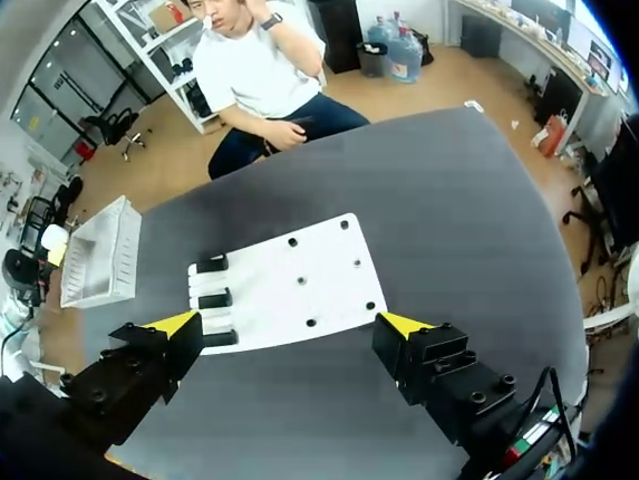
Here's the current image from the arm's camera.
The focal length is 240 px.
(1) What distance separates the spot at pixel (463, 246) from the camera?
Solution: approx. 304 mm
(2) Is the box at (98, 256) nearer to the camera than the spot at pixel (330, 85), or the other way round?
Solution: the box at (98, 256)
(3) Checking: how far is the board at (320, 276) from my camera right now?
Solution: approx. 327 mm
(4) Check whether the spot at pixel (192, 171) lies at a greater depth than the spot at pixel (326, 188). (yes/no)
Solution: yes
